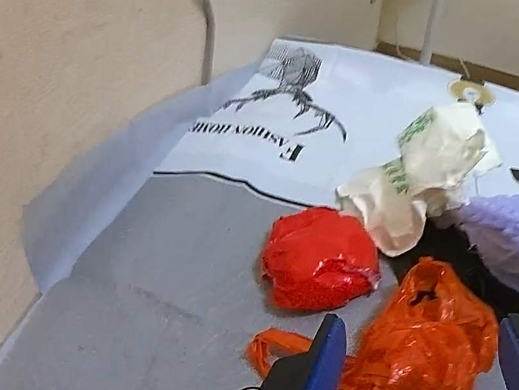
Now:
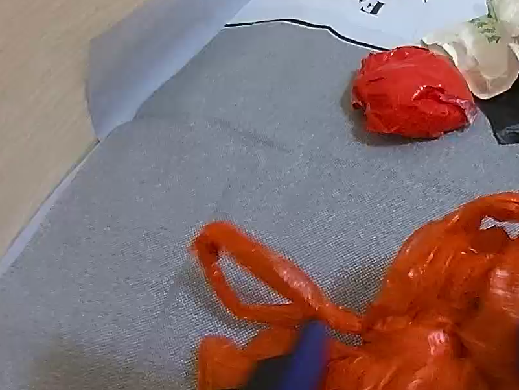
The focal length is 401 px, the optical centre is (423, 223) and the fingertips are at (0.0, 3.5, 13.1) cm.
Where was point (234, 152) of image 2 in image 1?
[157, 325]
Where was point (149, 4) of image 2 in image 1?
[77, 162]
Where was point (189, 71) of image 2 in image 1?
[118, 227]
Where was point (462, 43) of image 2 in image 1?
[371, 197]
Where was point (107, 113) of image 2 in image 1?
[47, 266]
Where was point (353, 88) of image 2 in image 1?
[263, 258]
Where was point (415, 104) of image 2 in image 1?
[316, 280]
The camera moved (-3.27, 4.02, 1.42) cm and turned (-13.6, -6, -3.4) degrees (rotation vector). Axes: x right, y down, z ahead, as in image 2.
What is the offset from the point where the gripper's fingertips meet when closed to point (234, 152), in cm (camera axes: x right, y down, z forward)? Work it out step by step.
Match in image 1: (157, 325)
Lens distortion: too large to triangulate
Depth by eye: about 19.7 cm
Right of the camera: about -10.2 cm
Down from the camera: about -3.8 cm
Offset = (right, down, depth) - fingertips = (-10.2, -3.8, 19.7) - (0.0, 3.5, 13.1) = (-10.2, -7.3, 6.6) cm
Is that point where the fingertips would close? no
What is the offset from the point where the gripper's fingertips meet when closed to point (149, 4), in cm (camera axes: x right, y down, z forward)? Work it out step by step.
Match in image 1: (77, 162)
Lens distortion: too large to triangulate
Depth by eye: about 18.8 cm
Right of the camera: about -18.0 cm
Down from the camera: about -14.4 cm
Offset = (right, down, depth) - fingertips = (-18.0, -14.4, 18.8) - (0.0, 3.5, 13.1) = (-18.0, -17.9, 5.7) cm
Is that point where the fingertips would close? no
